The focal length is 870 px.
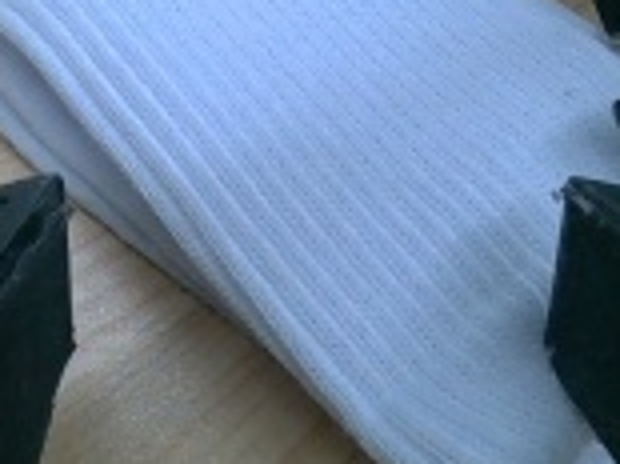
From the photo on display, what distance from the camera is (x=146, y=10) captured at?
0.411ft

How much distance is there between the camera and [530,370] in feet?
0.345

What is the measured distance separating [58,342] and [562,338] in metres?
0.054

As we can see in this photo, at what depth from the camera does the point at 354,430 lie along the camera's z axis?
0.110 m

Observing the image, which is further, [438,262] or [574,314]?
[438,262]

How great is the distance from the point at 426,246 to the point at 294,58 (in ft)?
0.114

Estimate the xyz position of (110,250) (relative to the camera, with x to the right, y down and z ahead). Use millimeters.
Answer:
(-29, 3, 125)

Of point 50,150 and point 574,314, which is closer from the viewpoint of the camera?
point 574,314

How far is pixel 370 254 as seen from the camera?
0.395ft

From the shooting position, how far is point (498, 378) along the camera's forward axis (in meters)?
0.107

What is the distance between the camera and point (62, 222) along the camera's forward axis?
89mm

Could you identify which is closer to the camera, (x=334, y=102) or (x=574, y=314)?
(x=574, y=314)

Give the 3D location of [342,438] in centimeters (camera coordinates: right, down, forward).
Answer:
(0.4, 2.7, 11.8)

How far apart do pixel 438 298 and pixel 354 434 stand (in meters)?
0.020

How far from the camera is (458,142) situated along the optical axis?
132 mm

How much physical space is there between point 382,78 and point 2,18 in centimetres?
5.7

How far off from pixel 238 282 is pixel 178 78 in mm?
32

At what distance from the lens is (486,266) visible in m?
0.114

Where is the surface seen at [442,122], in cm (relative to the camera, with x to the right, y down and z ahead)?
(2.0, -1.7, 13.3)

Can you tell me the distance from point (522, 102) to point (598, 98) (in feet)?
0.040

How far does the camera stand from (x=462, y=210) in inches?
4.79
